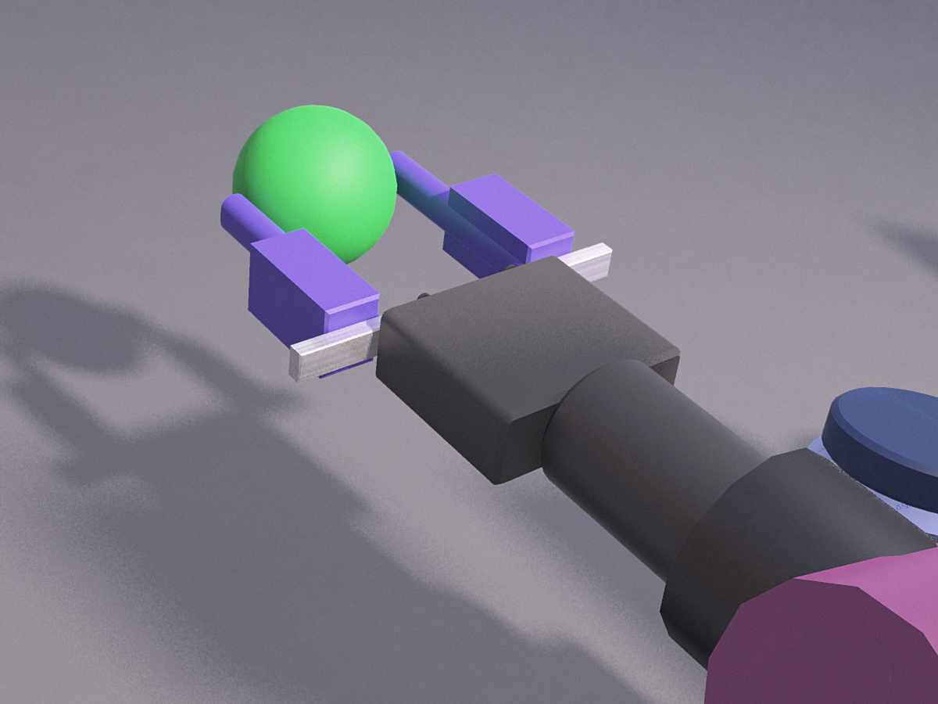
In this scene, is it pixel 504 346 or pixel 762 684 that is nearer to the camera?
pixel 762 684

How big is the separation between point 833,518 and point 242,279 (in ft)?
1.541

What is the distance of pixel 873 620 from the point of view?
1.147ft

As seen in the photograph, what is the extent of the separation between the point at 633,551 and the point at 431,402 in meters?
0.075

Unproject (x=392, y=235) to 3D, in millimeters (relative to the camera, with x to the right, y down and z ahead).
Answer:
(-44, -66, 923)

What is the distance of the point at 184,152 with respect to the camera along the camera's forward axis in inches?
38.89

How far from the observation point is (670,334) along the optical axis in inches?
34.10

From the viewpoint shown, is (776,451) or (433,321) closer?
(433,321)

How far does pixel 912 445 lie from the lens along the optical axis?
520 millimetres

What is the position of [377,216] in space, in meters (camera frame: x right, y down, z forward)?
(-0.031, -0.046, 0.546)

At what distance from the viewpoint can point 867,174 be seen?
4.302 feet

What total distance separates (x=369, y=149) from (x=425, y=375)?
0.107 meters

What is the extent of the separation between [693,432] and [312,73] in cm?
86.0

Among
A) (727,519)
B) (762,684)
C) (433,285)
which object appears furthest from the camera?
(433,285)

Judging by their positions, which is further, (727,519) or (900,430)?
(900,430)

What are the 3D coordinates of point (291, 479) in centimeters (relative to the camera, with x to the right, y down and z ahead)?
(-6.9, 5.0, 62.7)

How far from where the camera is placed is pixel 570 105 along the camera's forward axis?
1322 millimetres

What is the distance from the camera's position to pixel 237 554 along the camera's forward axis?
567 mm

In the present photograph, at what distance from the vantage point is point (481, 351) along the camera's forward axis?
46.8 cm

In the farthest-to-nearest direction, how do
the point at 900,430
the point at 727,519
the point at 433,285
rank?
the point at 433,285 → the point at 900,430 → the point at 727,519

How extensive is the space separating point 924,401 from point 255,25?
91.4cm

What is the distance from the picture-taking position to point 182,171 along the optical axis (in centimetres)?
95.3

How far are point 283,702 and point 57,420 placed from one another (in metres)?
0.192
